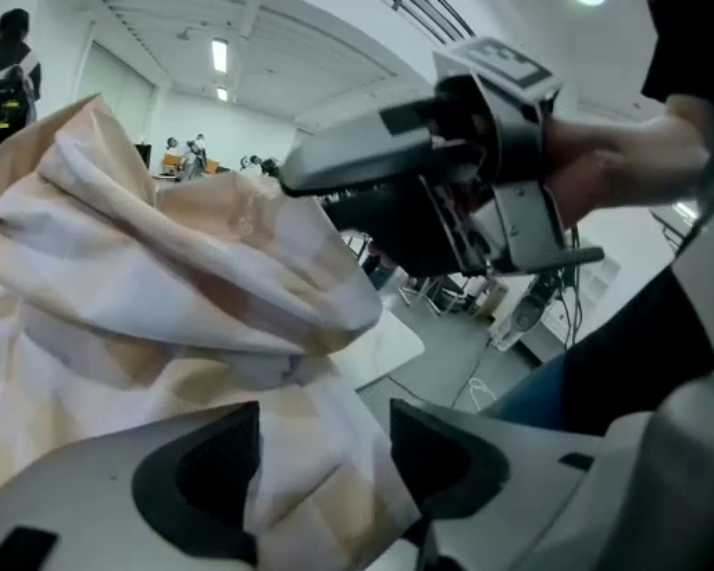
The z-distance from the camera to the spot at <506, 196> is 5 inches.
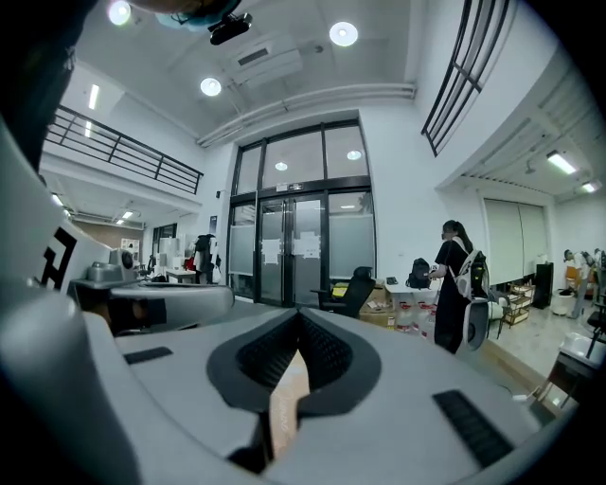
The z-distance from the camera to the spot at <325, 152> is 124 inches.
